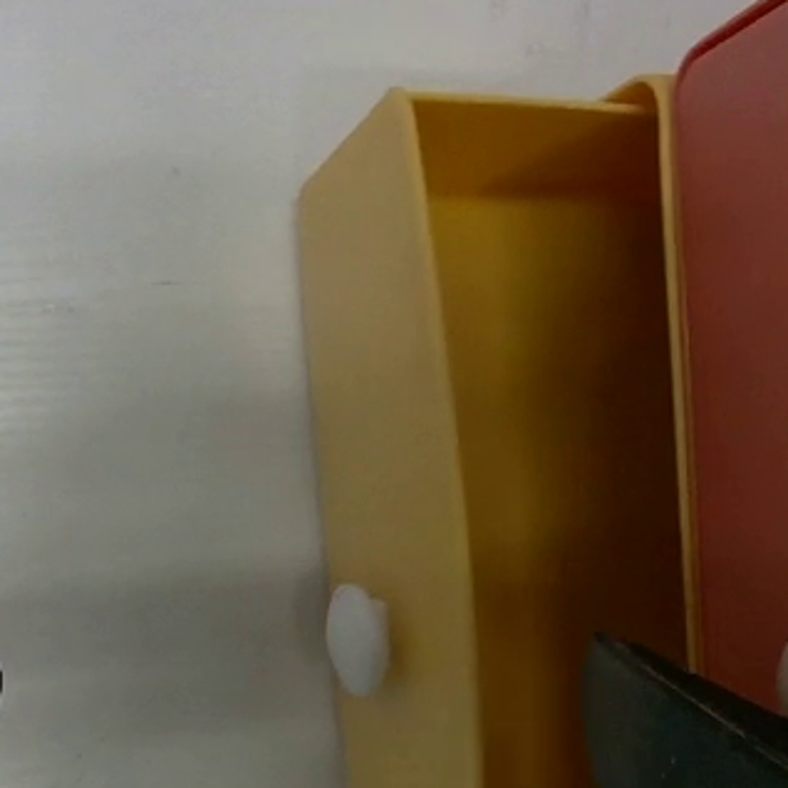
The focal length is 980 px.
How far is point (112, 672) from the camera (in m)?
0.212
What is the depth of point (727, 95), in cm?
13.8
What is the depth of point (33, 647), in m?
0.207
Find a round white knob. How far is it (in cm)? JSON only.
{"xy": [358, 620], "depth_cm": 18.5}
